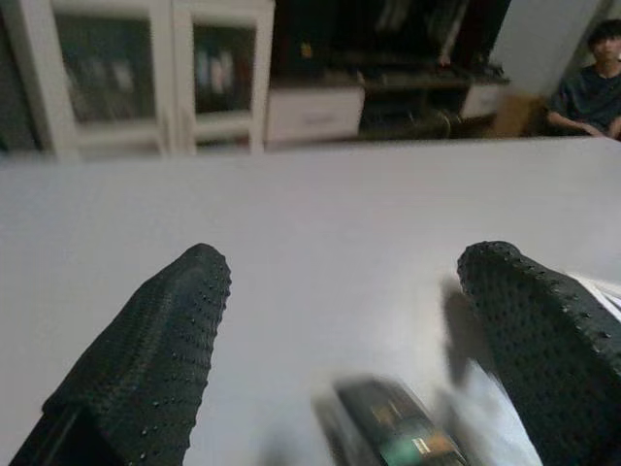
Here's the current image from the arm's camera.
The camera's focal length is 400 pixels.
What distance is there between the packet at pixel (393, 431) and the spot at (327, 385) (cm)? Just the number. -> 6.3
What distance is there between the spot at (200, 340) and the spot at (444, 379) (cm)? Just the number. -> 22.7
What distance is there between the spot at (122, 70) and the spot at (34, 37) (cm)? Just the number. -> 19.5
What distance is there between the spot at (206, 321) and the spot at (559, 351) (cm)? Just the number. -> 6.8
Range to the packet at pixel (393, 431) (cm)? Just the number. -> 19.6
Can you tell how far the spot at (122, 70) is from the camera (cm)? Just the number. -> 101.2
I'd like the distance from the camera to the spot at (327, 385). I need it in cm. Just the number. -> 25.1
What is the depth value of the spot at (200, 340) (cm)? Just the number. -> 8.1
